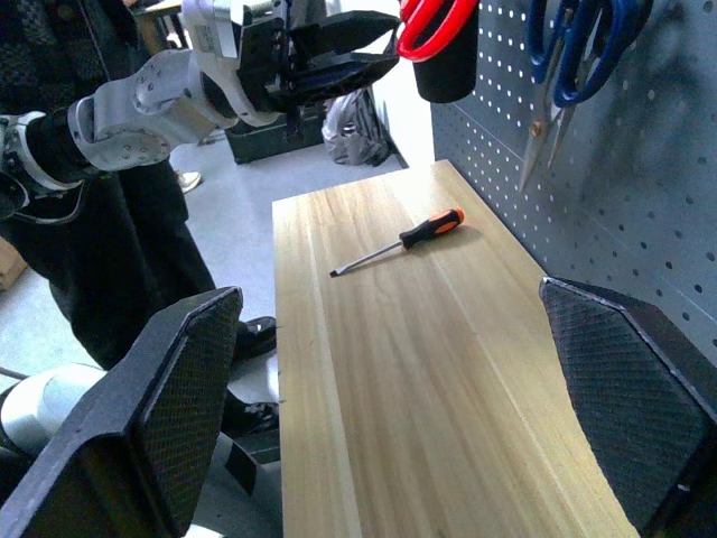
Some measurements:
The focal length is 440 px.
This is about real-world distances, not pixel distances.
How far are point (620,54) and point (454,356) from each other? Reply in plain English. Straight-line distance, point (620,54) to point (454,356): 10.2 in.
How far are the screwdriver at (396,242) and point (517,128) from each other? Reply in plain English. Straight-line distance, the screwdriver at (396,242) to point (517,128): 7.4 in.
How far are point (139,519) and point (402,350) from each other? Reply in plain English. Straight-line distance, point (139,519) to point (402,350): 14.3 in.
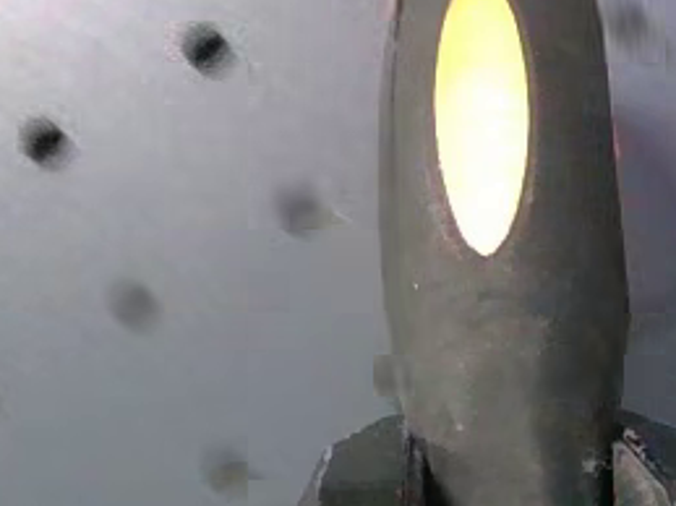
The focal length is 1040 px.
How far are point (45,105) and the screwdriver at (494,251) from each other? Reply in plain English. Straight-line distance, point (45,105) to the screwdriver at (494,251): 3.7 in.
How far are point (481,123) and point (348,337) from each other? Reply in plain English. Straight-line distance, point (481,123) to point (348,337): 2.5 in.
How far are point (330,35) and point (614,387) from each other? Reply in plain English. Straight-line distance, point (330,35) to point (614,387): 3.4 in.
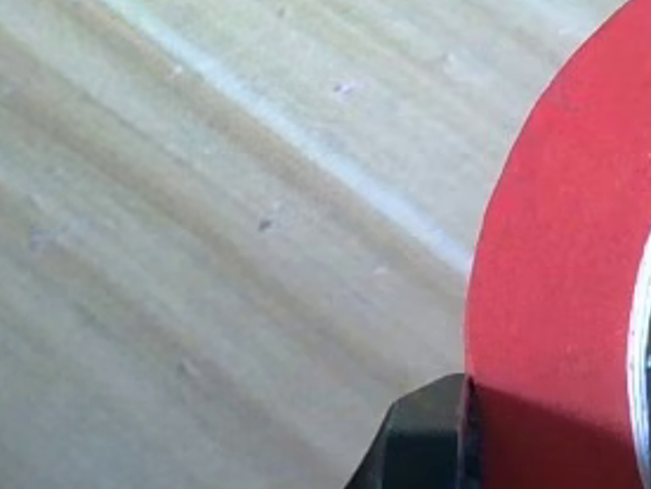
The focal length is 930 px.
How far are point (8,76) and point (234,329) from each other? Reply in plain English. Straight-line distance, point (8,76) to point (234,329): 2.0 in.
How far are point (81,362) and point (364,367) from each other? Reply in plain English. Straight-line distance, point (81,362) to point (364,367): 1.4 in.
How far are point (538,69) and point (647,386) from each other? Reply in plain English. Straight-line distance, point (538,69) to point (647,386): 2.3 in.
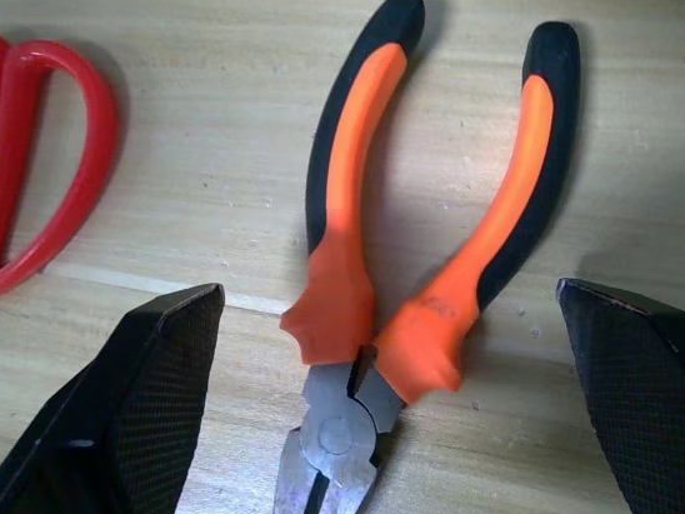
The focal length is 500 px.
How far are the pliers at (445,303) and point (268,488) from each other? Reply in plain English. Straight-line distance, the pliers at (445,303) to point (268,488): 2.5 in.
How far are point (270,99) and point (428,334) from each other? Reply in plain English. Straight-line distance, point (270,99) to point (428,334): 3.2 in.
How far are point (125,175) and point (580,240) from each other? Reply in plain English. Straight-line distance, point (125,175) to point (580,240): 5.0 in.
